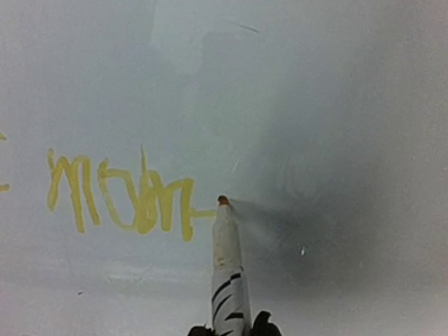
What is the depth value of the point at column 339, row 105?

Around 12.4cm.

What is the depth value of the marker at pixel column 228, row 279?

Around 10.9cm.

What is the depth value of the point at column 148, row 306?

Around 18.2cm.

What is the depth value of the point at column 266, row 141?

Around 13.3cm.

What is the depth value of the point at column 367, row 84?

Around 11.9cm.

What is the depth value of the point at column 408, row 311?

Around 17.0cm.

